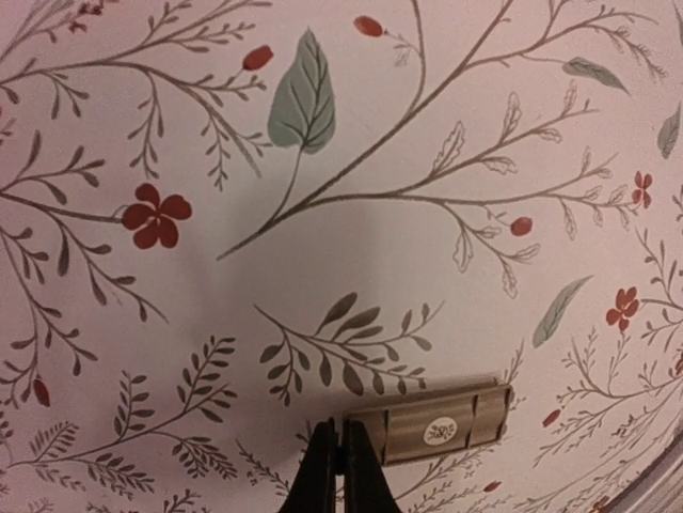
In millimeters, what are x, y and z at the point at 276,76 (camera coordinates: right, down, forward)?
(-16, -45, 85)

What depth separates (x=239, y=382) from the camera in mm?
97

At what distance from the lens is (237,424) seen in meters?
0.100

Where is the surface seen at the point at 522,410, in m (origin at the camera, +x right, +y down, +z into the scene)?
(0.066, 0.057, 0.111)

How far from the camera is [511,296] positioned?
0.102 m

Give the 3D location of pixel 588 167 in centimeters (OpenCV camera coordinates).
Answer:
(8.2, -2.8, 9.9)

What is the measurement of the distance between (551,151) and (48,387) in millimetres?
181

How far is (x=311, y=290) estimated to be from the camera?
9.5cm

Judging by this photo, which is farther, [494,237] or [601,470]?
[601,470]

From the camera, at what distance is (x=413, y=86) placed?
0.089 m

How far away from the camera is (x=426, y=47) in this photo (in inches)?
3.44

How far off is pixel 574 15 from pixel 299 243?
122 mm

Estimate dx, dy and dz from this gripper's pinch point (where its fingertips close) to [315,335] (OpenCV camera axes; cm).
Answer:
(-0.7, -2.9, 0.4)

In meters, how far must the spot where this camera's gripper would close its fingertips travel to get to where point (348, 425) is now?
0.009

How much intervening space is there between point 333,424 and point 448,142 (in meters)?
0.085

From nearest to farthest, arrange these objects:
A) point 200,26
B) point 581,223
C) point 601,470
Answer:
1. point 200,26
2. point 581,223
3. point 601,470

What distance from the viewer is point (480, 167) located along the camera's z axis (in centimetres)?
9.5

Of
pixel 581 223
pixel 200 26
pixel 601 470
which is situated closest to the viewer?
pixel 200 26

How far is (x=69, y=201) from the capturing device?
0.083m

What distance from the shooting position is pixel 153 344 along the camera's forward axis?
9.3 centimetres

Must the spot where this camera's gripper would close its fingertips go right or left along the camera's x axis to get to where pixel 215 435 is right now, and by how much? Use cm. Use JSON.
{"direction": "left", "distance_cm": 3.9}

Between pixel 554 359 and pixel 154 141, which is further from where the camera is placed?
pixel 554 359

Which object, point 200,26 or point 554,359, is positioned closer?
point 200,26

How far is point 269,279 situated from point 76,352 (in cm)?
6.8

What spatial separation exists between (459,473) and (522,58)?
0.143m

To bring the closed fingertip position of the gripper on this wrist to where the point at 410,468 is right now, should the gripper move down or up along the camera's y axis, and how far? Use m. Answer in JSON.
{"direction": "down", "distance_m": 0.023}

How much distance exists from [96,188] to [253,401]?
0.075 meters
